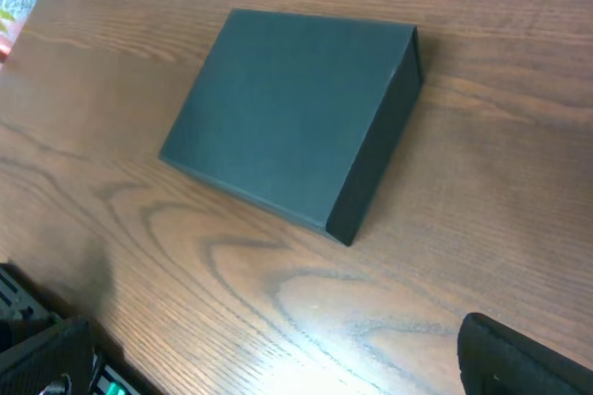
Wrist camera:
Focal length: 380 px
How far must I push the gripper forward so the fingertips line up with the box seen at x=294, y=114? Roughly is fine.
26 centimeters

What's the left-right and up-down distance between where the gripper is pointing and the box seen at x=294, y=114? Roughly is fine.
right by 2 centimeters, then up by 1 centimeter

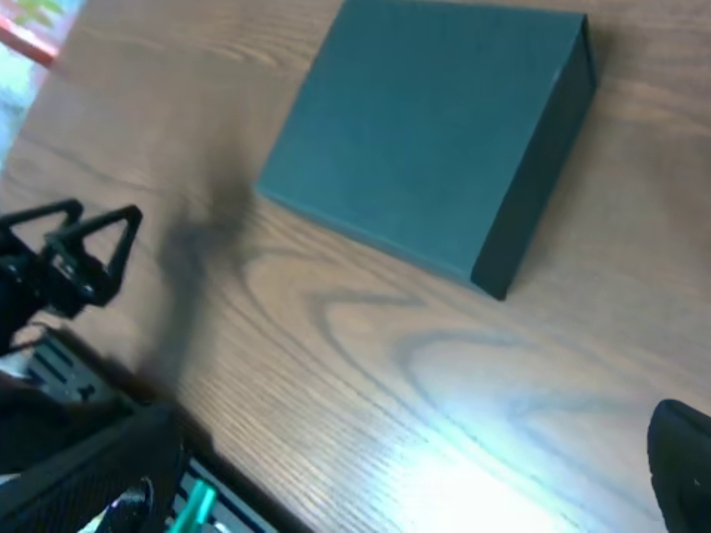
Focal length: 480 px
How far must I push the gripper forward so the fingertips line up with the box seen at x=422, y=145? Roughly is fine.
26 centimeters

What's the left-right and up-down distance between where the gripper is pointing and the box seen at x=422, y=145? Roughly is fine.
right by 1 centimeter, then up by 1 centimeter

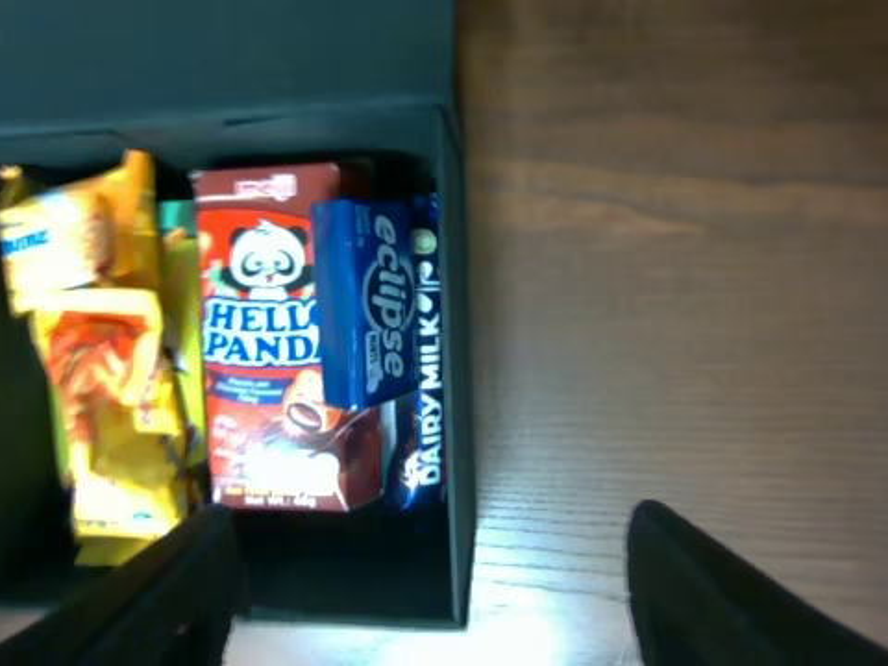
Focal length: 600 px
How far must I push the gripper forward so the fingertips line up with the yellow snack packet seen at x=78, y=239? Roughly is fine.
15 centimeters

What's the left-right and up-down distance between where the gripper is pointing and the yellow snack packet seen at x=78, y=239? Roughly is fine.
left by 13 centimeters, then up by 1 centimeter

